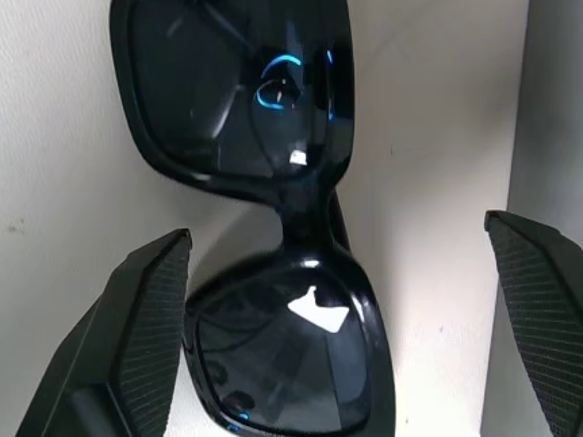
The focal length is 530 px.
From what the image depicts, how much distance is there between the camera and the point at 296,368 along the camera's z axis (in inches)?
5.92

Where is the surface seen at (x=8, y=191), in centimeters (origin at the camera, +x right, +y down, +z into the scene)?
(-6.7, -0.6, 12.7)

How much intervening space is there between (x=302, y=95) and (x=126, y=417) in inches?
3.11

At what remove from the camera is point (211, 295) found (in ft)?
0.474

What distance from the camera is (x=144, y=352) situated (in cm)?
9.3

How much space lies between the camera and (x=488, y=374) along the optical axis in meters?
0.179

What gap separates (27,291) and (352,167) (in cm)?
9.0

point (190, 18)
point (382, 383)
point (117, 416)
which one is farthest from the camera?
point (382, 383)

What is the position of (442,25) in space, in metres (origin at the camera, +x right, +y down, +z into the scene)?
(0.041, -0.052, 0.141)

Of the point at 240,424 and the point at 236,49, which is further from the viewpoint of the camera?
the point at 240,424

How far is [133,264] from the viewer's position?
0.353 ft

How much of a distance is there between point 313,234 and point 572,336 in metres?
0.069

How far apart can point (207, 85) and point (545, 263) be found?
0.084m

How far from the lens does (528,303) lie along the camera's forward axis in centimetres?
10.6

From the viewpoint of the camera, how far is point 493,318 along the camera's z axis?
0.567 ft

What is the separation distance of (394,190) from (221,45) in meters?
0.062

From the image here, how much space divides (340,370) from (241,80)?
0.271ft

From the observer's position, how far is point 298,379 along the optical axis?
0.152 metres

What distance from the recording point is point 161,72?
126mm

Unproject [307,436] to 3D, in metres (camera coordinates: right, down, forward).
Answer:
(0.005, 0.066, 0.161)

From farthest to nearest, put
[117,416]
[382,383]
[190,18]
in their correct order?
1. [382,383]
2. [190,18]
3. [117,416]

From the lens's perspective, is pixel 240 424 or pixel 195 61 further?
pixel 240 424

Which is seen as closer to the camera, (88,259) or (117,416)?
(117,416)
